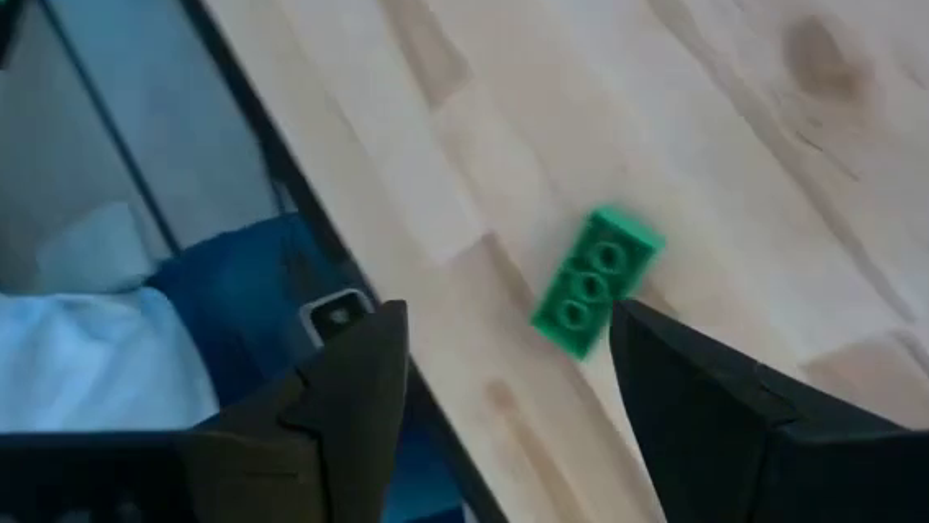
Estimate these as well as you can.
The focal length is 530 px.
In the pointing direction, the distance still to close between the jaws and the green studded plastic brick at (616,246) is 109 mm.
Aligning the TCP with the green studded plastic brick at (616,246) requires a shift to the right.
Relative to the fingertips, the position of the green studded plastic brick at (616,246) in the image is higher.
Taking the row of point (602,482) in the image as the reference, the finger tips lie above it.
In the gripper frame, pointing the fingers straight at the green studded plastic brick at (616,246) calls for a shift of 52 mm to the right and 29 mm down.
